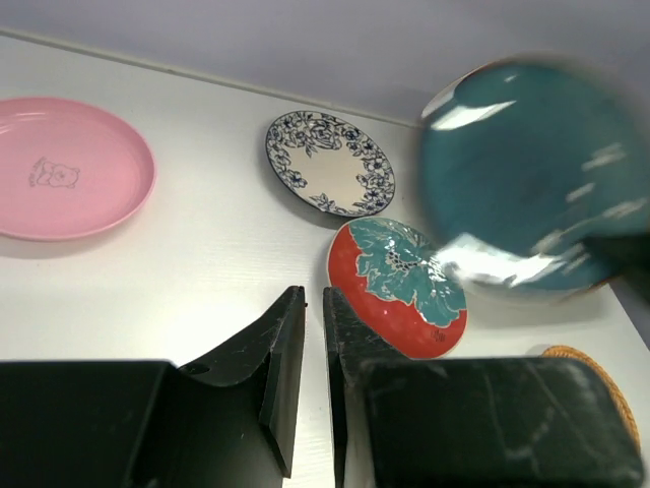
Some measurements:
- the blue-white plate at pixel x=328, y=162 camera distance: 63.1 cm
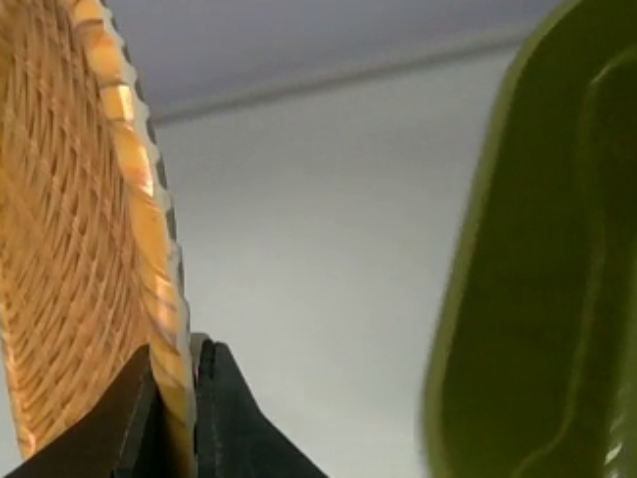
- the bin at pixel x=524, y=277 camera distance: 37.8 cm
